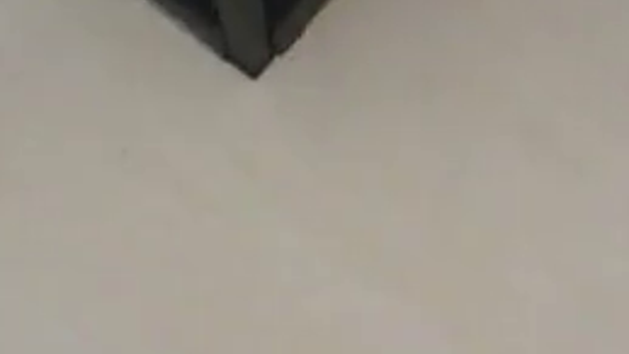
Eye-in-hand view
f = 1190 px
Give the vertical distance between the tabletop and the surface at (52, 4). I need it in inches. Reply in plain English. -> The surface at (52, 4) is 0.0 in above the tabletop.
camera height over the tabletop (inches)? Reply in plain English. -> The camera is 15.1 in above the tabletop.
